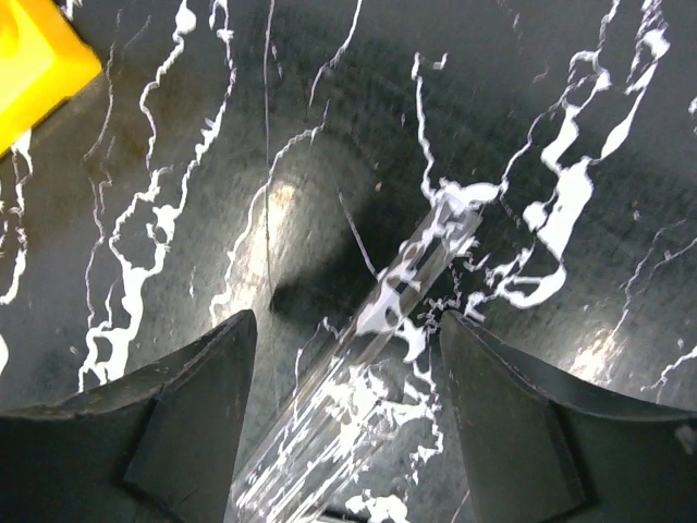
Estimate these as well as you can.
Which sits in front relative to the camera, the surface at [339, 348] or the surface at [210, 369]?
surface at [210, 369]
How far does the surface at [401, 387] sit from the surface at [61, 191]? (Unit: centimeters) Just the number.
15.3
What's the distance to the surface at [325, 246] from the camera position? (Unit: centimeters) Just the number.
15.4
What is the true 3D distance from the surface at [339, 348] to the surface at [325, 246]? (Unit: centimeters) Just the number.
3.9
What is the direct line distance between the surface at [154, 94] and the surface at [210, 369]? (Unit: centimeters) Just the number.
10.7
